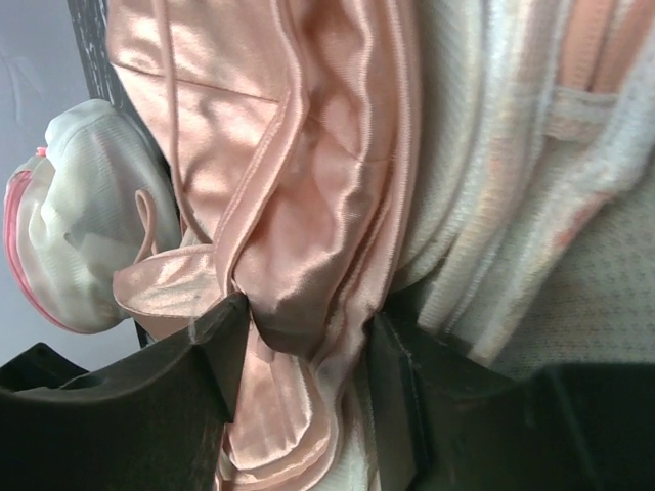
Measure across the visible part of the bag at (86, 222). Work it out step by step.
Actual size ≈ 13.7 cm
Edges: (31, 301), (145, 139)
Apparent size = √((145 - 31)² + (301 - 139)²) = 198 px
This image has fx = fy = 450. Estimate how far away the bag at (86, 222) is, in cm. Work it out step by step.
Depth = focal length · actual size / apparent size = 450 · 13.7 / 198 = 31.1 cm
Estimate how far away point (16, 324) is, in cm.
60.2
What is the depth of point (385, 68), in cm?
9.7
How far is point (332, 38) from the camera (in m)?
0.104
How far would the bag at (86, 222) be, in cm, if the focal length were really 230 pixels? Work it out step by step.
Depth = focal length · actual size / apparent size = 230 · 13.7 / 198 = 15.9 cm
